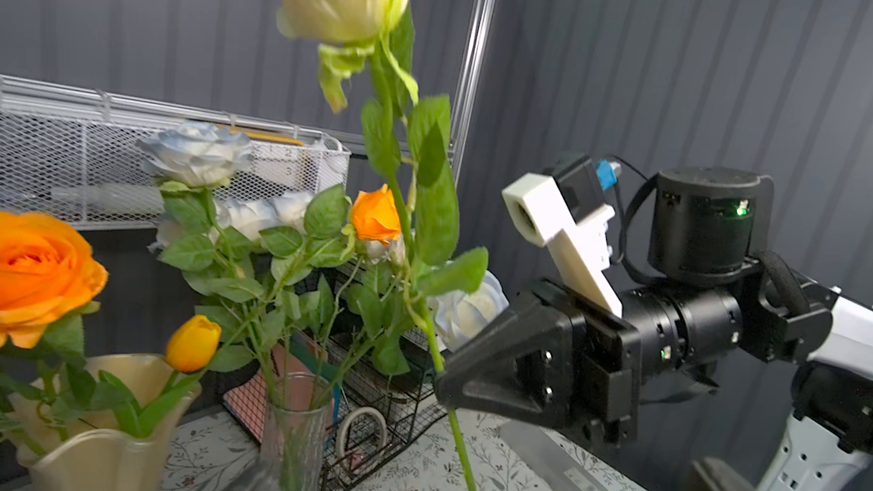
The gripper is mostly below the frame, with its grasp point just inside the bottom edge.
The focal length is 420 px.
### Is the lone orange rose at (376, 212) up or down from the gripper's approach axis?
In gripper coordinates, pointing straight at the lone orange rose at (376, 212) requires the gripper to move down.

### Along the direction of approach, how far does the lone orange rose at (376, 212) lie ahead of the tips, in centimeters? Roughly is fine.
36cm in the pointing direction.

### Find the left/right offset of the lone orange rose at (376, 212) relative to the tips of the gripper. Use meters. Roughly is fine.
Roughly 0.11m left for the lone orange rose at (376, 212).

